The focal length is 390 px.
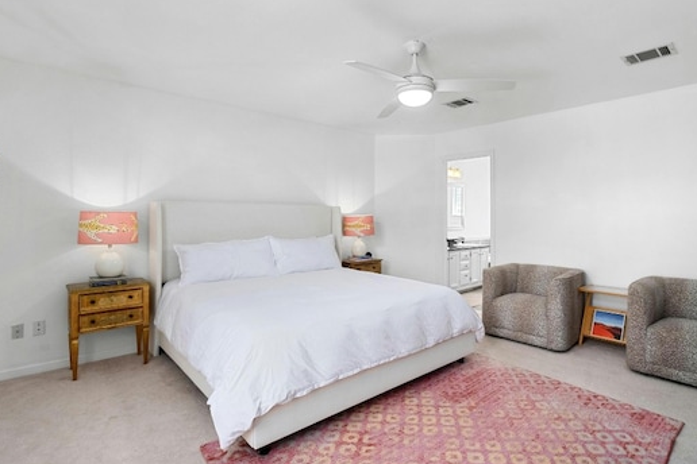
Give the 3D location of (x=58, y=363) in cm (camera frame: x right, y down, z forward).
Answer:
(-248, 113, 336)

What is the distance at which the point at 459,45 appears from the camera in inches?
109

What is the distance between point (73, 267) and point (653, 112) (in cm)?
559

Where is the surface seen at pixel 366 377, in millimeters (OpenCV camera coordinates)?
(123, 960, 2527)

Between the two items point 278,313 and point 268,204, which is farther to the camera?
point 268,204

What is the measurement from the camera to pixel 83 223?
3177 mm

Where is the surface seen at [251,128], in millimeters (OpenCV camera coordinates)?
(-1105, -1185, 4492)

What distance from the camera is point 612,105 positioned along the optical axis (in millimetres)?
3959

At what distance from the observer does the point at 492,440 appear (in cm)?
221

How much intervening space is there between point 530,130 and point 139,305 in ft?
15.1

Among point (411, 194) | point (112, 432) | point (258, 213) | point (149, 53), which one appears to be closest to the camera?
point (112, 432)

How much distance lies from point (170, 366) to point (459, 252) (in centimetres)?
468

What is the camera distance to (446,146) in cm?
559

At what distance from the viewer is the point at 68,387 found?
2.98m

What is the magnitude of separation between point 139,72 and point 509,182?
4.20 m

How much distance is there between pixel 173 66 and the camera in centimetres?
327

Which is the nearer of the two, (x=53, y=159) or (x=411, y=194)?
(x=53, y=159)

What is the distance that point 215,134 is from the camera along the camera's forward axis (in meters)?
4.24

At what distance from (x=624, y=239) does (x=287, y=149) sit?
12.7ft

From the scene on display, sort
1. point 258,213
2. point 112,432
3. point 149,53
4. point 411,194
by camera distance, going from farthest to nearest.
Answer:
1. point 411,194
2. point 258,213
3. point 149,53
4. point 112,432

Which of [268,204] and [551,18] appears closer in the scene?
[551,18]

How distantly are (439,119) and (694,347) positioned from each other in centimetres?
339

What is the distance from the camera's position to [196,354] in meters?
2.50
